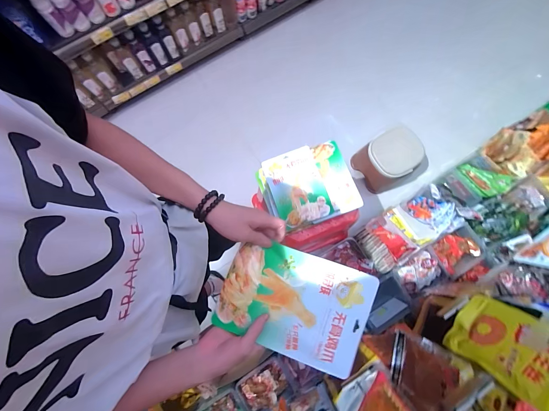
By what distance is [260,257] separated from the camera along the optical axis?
1.473 ft

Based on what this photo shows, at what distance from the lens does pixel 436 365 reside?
1.949 feet

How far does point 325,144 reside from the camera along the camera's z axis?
89.0 cm

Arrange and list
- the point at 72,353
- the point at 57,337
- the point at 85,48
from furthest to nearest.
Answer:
the point at 85,48
the point at 72,353
the point at 57,337

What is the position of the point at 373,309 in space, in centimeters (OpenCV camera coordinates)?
(45.1, 47.3, 121.1)

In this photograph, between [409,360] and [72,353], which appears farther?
[409,360]

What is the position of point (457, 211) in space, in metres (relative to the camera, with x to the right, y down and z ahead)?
(0.796, 0.025, 1.159)

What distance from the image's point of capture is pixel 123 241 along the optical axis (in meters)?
0.286

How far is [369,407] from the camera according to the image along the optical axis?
2.022ft

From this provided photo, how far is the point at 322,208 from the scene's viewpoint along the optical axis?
2.773 ft

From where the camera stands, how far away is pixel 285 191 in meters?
0.857

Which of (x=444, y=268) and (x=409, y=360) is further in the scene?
(x=444, y=268)

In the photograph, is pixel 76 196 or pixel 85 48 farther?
pixel 85 48

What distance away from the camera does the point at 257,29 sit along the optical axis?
1.730 m

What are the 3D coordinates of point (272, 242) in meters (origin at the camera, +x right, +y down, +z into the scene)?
(-0.004, 0.063, 0.450)

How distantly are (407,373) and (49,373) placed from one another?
720 millimetres

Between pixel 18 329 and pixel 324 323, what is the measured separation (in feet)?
1.210

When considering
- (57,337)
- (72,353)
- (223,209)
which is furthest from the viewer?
(223,209)

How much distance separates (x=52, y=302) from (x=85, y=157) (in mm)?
136

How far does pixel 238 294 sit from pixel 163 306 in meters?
0.115

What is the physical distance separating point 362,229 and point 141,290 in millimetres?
1038

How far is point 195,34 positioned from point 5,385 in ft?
5.606

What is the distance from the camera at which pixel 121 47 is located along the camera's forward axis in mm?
1304
